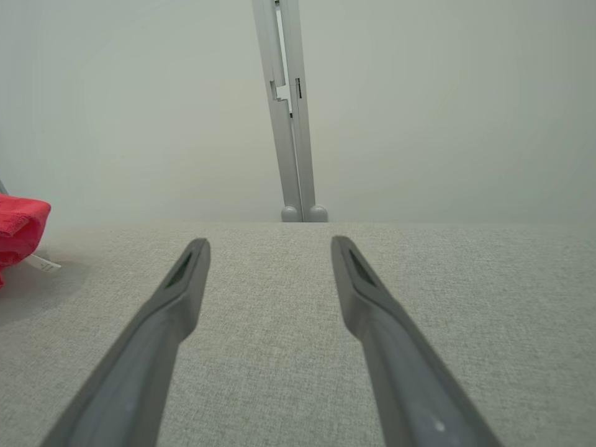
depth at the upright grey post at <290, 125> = 608 millimeters
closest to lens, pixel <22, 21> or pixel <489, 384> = Pixel <489, 384>
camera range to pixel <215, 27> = 544 millimeters
